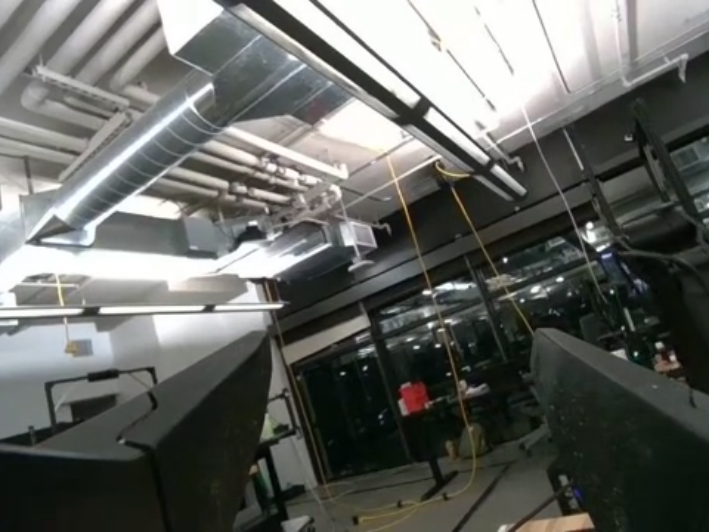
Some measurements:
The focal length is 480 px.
the spot at (322, 148) vs the spot at (173, 333) nearer	spot at (322, 148)
closer to viewer the spot at (436, 494) vs the spot at (702, 288)	spot at (702, 288)
distance between the spot at (702, 288) and the spot at (50, 105) (m)	3.01
nearer to lens (the spot at (288, 157) / the spot at (50, 105))	spot at (50, 105)
depth of the spot at (480, 314) (m)	4.72
d(the spot at (480, 314), the spot at (288, 157)) (m)	2.40
